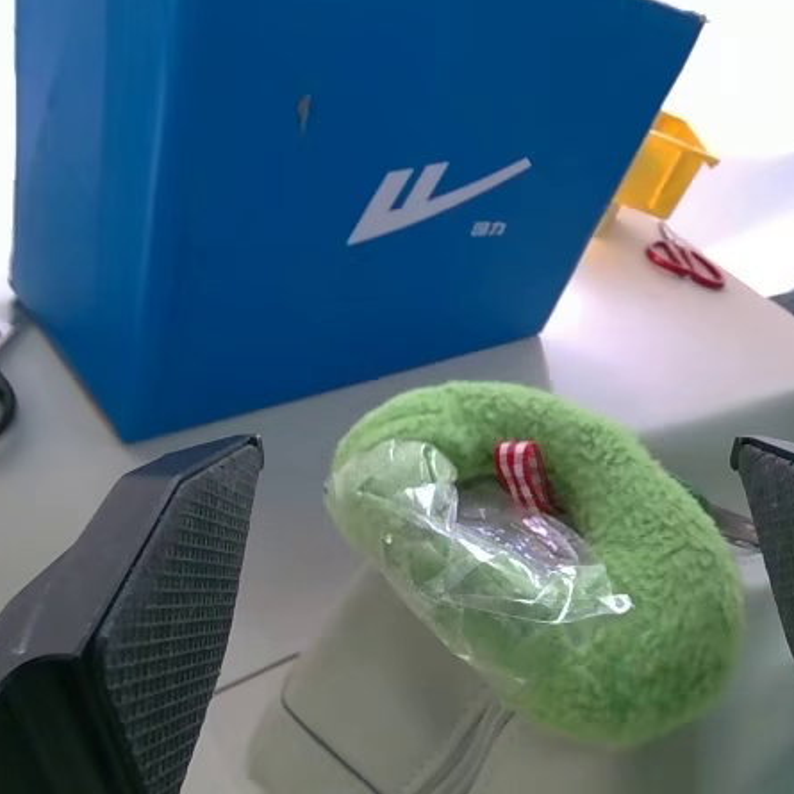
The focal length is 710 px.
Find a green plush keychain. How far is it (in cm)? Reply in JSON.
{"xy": [611, 648], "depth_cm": 10.4}
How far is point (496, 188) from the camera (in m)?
0.35
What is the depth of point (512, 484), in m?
0.13
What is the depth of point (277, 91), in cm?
23.3
